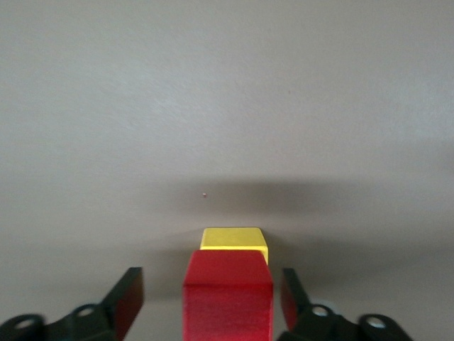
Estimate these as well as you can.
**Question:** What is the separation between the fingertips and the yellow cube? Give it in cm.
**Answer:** Roughly 4.8 cm.

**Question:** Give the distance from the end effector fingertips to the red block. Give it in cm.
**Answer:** It measures 2.3 cm.

